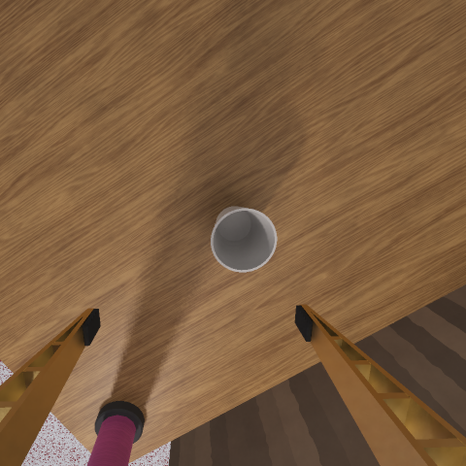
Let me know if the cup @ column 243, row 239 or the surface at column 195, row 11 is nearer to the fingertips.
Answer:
The cup @ column 243, row 239.
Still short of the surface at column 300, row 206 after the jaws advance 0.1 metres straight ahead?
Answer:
Yes.
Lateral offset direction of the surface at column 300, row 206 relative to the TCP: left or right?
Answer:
Right.
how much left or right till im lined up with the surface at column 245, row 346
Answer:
Right 0.086 metres.
